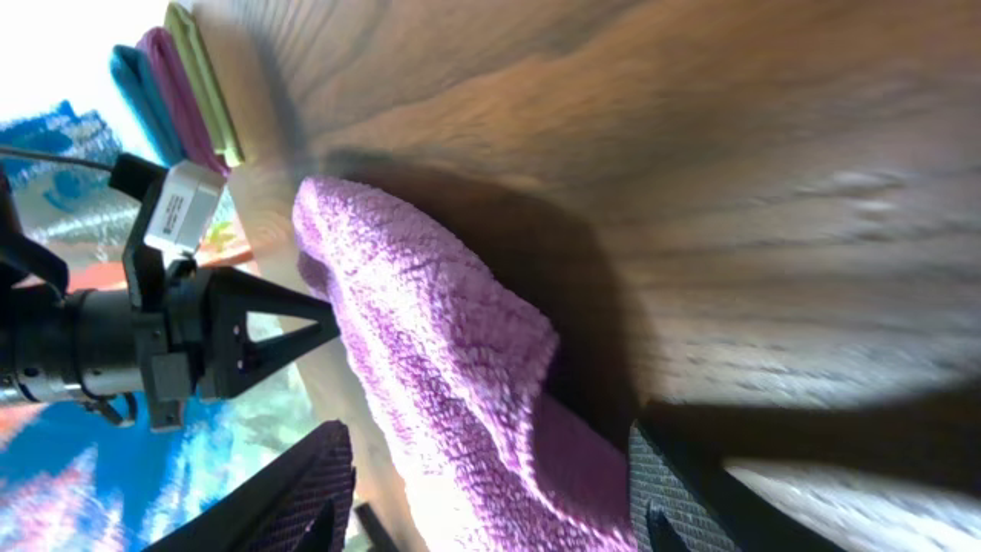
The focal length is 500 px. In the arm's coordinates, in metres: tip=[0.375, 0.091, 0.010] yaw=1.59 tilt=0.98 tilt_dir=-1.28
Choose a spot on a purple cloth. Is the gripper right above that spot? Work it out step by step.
Purple cloth: at (423, 285)
Spot straight below the gripper: (536, 424)
Error right in the picture ≈ -0.040 m
Error up in the picture ≈ 0.011 m
Picture right, in the arm's axes = (cos(yaw), sin(yaw)) = (cos(1.59), sin(1.59)) = (-0.019, 1.000)
Picture up, in the arm's axes = (-sin(yaw), cos(yaw)) = (-1.000, -0.019)
Move = error right × picture right + error up × picture up = -0.040 × (-0.019, 1.000) + 0.011 × (-1.000, -0.019) = (-0.010, -0.040) m
Target = tip + move = (0.375, 0.091) + (-0.010, -0.040) = (0.365, 0.051) m
Length of the move = √((-0.010)² + (-0.040)²) = 0.041 m
Lined up (within 0.02 m)? 0.041 ≥ 0.02, so no
